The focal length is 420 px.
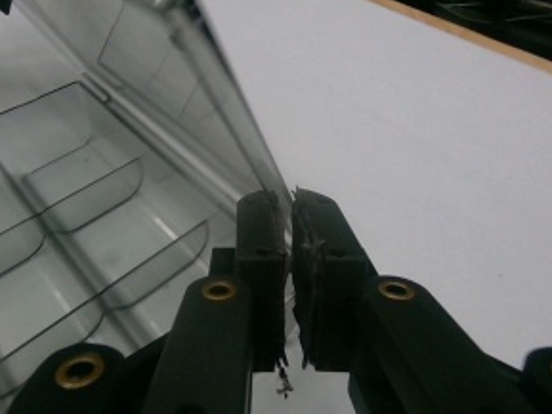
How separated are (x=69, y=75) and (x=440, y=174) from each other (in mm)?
283

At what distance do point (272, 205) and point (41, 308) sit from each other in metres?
0.152

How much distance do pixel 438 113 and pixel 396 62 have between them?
6.9 centimetres

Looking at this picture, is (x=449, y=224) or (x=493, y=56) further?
(x=493, y=56)

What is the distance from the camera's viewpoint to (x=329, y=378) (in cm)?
18.1

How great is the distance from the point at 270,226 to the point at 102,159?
0.204 m

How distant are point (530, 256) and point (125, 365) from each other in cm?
23.2

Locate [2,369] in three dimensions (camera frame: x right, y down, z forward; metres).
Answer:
(-0.117, 0.070, 0.168)

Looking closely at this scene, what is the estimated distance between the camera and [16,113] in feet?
0.928

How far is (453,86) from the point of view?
33.0cm

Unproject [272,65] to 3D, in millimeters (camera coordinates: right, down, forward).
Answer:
(-4, -115, 337)

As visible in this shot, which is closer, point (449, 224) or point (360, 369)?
point (360, 369)

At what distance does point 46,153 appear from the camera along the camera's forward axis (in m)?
0.258

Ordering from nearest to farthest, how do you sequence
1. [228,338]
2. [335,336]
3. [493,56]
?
[228,338]
[335,336]
[493,56]

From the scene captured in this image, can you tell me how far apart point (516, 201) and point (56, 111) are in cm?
30.8

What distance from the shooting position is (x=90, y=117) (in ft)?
0.932

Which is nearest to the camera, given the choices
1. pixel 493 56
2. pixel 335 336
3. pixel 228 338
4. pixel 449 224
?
pixel 228 338

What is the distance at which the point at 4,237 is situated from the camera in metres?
0.214

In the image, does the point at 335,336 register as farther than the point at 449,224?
No

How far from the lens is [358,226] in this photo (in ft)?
0.776

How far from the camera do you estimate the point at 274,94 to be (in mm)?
312

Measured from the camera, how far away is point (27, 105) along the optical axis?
28.9 cm

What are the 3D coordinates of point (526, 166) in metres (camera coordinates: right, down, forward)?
(0.158, -0.025, 0.276)
